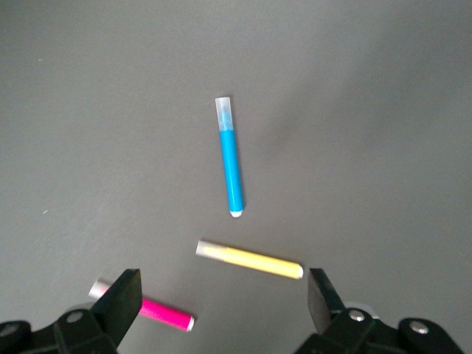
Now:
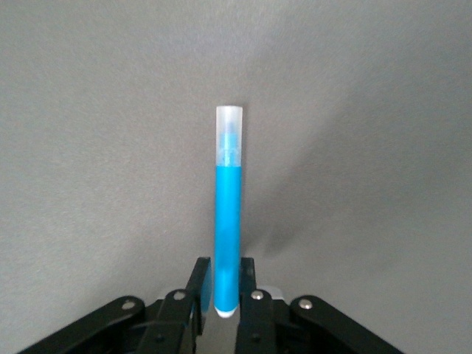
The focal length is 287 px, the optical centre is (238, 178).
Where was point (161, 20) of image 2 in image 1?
[180, 52]
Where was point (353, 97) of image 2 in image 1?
[291, 86]
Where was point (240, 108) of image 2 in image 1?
[228, 98]
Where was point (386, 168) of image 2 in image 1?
[315, 125]
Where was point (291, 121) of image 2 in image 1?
[257, 102]
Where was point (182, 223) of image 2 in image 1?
[201, 164]
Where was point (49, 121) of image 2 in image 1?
[124, 112]
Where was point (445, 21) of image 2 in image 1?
[340, 38]
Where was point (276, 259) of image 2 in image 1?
[255, 182]
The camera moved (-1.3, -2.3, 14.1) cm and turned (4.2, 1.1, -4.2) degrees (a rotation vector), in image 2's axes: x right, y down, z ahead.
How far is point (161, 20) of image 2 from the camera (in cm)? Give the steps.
Same point in image 1: (180, 52)
Lens distortion: small
Without the rotation = (180, 52) rotated by (-4.2, -1.1, 4.2) degrees = (184, 72)
Parallax in y = 72 - 20 = 52 px
Pixels from centre = 72 - 178 = -106 px
Depth = (focal length * move down - pixels from centre * move ahead) / parallax = (287 * (-2.3) - (-106) * 14.1) / 52 = (-660.1 - (-1494.6)) / 52 = 834.5 / 52 = 16.0 cm
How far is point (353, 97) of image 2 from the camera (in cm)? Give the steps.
Same point in image 1: (291, 86)
Lens distortion: small
Without the rotation = (291, 86) rotated by (-4.2, -1.1, 4.2) degrees = (290, 113)
Parallax in x = 290 - 353 = -63 px
Pixels from centre = 290 - 238 = 52 px
Depth = (focal length * move right - pixels from centre * move ahead) / parallax = (287 * (-1.3) - 52 * 14.1) / (-63) = (-373.1 - 733.2) / (-63) = -1106.3 / (-63) = 17.6 cm
